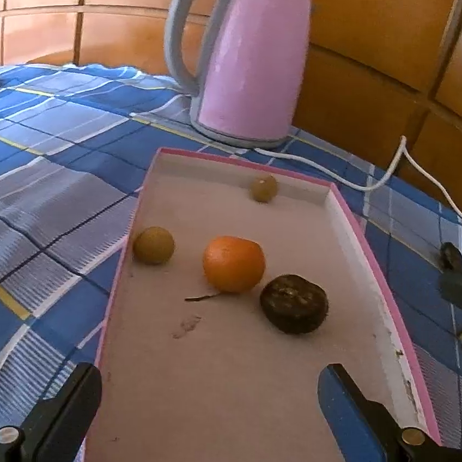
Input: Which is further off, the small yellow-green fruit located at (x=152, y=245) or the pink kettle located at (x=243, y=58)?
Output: The pink kettle.
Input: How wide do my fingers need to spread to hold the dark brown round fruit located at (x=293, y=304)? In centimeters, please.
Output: 4.6 cm.
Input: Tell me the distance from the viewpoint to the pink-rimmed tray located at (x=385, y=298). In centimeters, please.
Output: 22.5 cm.
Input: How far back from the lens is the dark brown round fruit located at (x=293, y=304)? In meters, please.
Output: 0.206 m.
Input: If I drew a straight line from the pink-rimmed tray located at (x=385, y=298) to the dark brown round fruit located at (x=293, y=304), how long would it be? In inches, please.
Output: 3.2 in.
